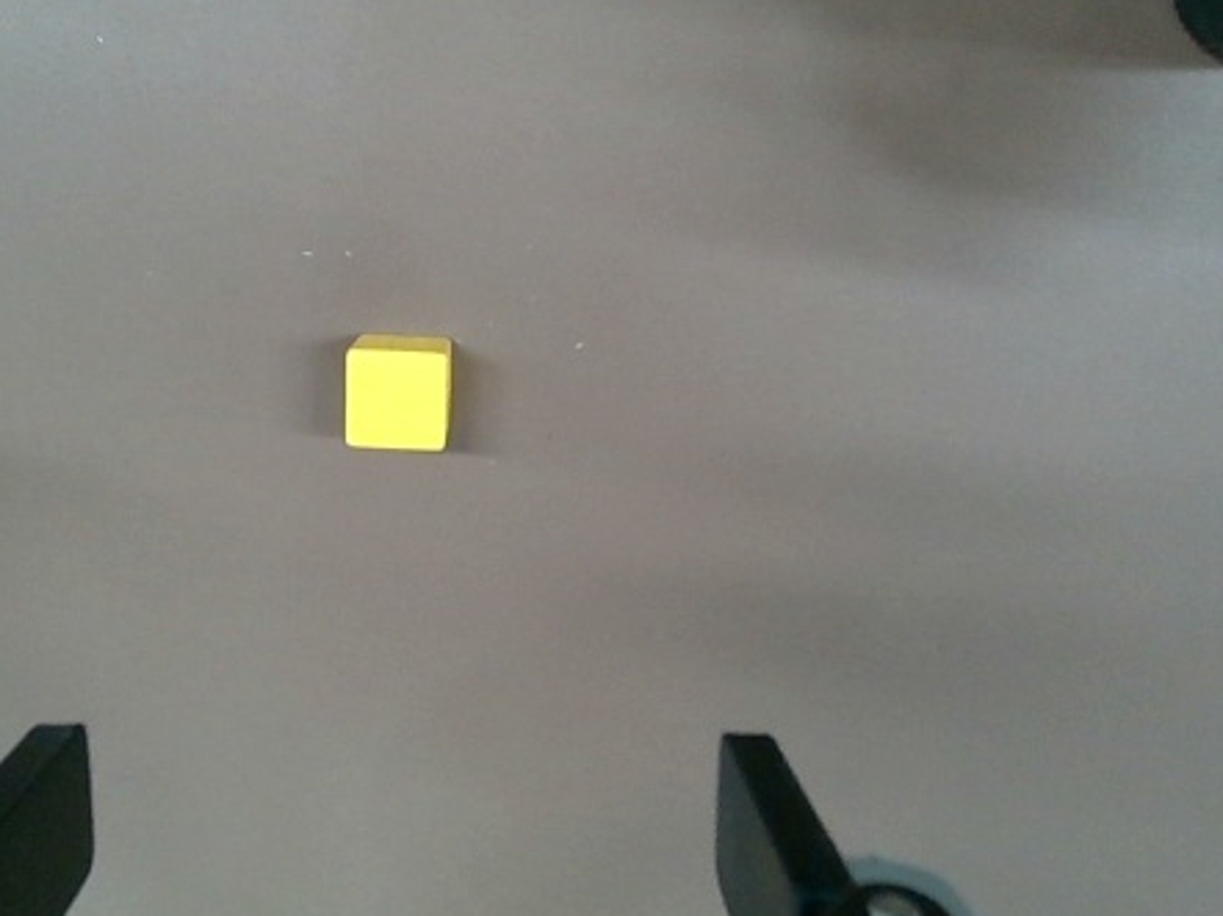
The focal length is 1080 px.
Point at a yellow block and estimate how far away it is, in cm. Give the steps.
Position in the image: (397, 377)
Endpoints: (399, 336), (399, 449)
Size in the image = 449 - 336 = 113 px
Actual size: about 5.6 cm
Depth = focal length * actual size / size in the image = 1080 * 5.6 / 113 = 53.5 cm
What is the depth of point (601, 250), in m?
0.56
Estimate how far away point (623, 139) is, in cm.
54.5
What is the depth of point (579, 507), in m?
0.58
